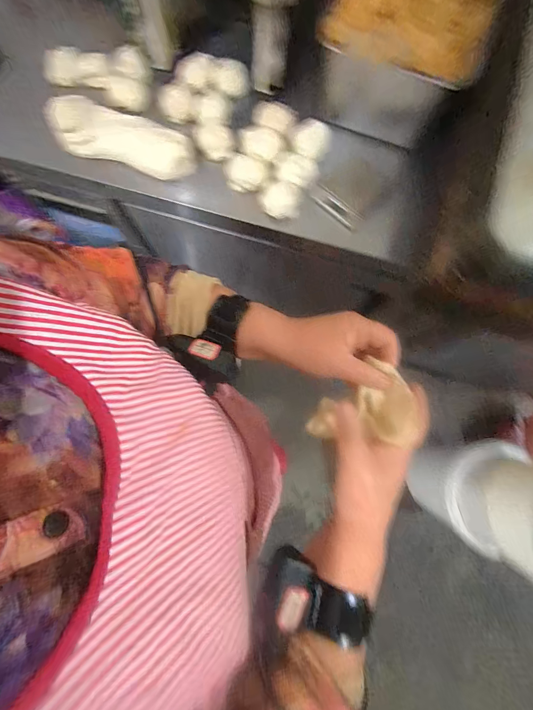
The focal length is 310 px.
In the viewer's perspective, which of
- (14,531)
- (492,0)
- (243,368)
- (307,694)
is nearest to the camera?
(14,531)

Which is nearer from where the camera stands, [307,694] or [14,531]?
[14,531]

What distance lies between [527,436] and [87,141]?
1574mm

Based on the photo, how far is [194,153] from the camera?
61.2cm

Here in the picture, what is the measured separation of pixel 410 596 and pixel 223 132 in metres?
1.758

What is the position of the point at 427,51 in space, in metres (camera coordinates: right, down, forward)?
(0.275, -0.519, 0.536)

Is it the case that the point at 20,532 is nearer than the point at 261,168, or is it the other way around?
the point at 20,532

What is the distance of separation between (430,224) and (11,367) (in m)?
0.659

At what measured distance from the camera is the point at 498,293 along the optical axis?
45.3 centimetres

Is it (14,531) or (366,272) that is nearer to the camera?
(14,531)

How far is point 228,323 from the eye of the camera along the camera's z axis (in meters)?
0.327

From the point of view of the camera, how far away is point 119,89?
2.169 feet

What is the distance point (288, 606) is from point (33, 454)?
21.2 centimetres

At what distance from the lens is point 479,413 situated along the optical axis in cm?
138.5

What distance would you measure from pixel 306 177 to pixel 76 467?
61.5 centimetres

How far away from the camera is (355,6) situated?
506 millimetres

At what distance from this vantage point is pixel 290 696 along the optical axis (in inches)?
9.09

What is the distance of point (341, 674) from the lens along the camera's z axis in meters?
0.233

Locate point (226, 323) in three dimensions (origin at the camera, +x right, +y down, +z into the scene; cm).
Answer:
(-4.2, -3.3, 32.7)

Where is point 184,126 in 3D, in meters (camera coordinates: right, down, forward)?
(-0.167, -0.469, 0.642)

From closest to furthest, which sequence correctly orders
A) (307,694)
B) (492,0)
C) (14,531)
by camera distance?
1. (14,531)
2. (307,694)
3. (492,0)

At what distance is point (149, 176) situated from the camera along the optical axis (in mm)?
624

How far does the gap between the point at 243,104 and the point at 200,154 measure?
147 mm
